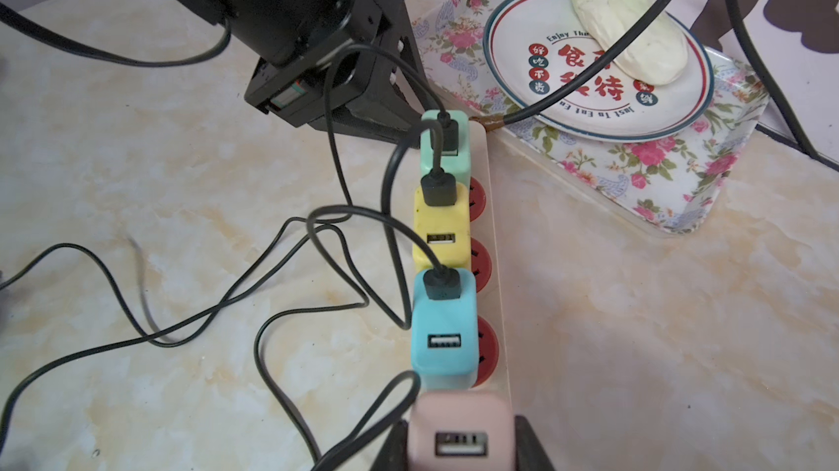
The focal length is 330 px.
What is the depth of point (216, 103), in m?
0.29
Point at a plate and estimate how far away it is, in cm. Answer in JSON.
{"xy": [538, 44], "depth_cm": 32.1}
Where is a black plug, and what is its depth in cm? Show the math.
Position in the image: (442, 284)
Edge pixels: (424, 285), (460, 282)
Apparent span = √((460 - 424)² + (285 - 282)²) = 36 px
True span ≈ 1.3 cm
Depth = focal length × true span / apparent span = 330 × 1.3 / 36 = 11.9 cm
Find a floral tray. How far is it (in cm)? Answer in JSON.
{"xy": [663, 178], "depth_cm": 26.3}
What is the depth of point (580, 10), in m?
0.31
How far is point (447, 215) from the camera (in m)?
0.15
